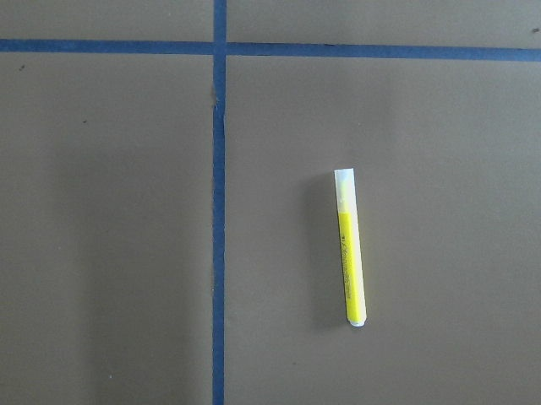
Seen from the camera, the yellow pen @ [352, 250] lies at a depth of 325 millimeters.
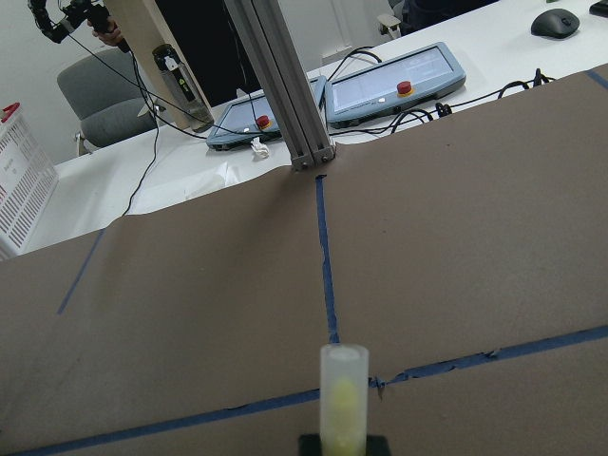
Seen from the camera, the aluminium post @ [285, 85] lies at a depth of 588 millimeters.
